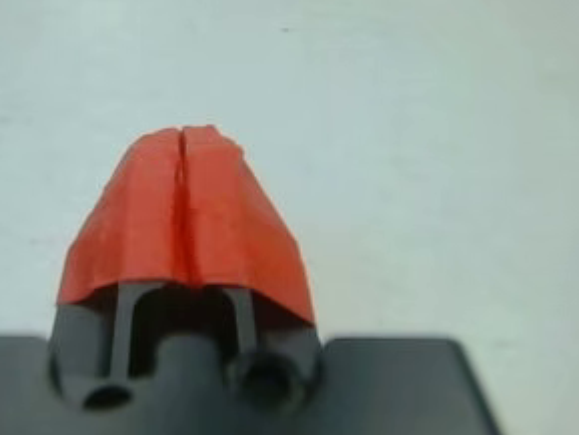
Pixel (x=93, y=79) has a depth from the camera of 22 cm.
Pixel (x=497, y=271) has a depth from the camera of 16 cm.
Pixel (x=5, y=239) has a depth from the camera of 15 cm.
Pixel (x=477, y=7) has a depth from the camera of 30 cm.
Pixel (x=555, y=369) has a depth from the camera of 14 cm.
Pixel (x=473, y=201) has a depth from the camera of 19 cm.
